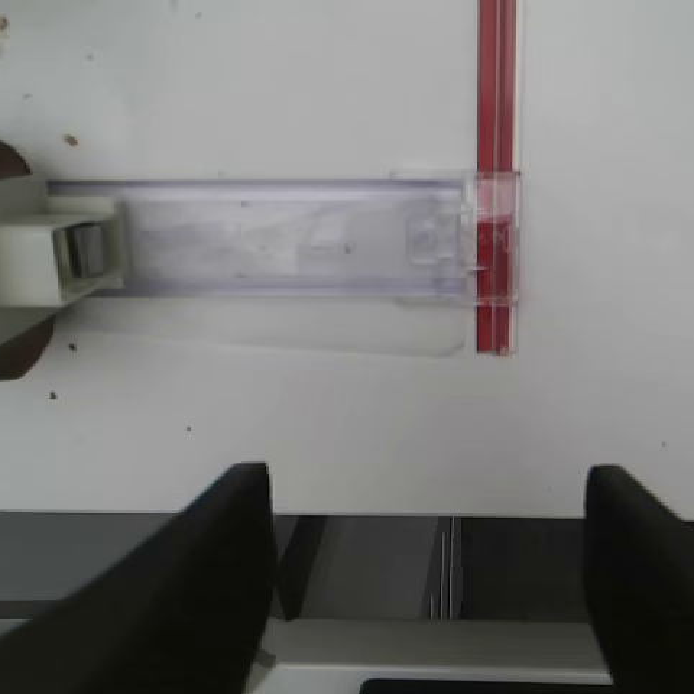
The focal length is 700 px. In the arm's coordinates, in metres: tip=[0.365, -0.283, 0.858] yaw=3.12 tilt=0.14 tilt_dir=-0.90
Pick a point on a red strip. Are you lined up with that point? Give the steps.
Red strip: pixel (495, 260)
Going straight down, the gripper lands at: (455, 346)
Gap right in the picture ≈ 0.011 m
Gap up in the picture ≈ 0.026 m
Picture right, in the arm's axes = (cos(yaw), sin(yaw)) = (cos(3.12), sin(3.12)) = (-1.000, 0.022)
Picture up, in the arm's axes = (-sin(yaw), cos(yaw)) = (-0.022, -1.000)
Move = gap right * picture right + gap up * picture up = 0.011 * (-1.000, 0.022) + 0.026 * (-0.022, -1.000) = (-0.012, -0.026) m
Goal = tip + move = (0.365, -0.283) + (-0.012, -0.026) = (0.353, -0.309) m
Length of the move = sqrt((-0.012)^2 + (-0.026)^2) = 0.029 m
Lined up (within 0.02 m)? 0.029 >= 0.02, so no
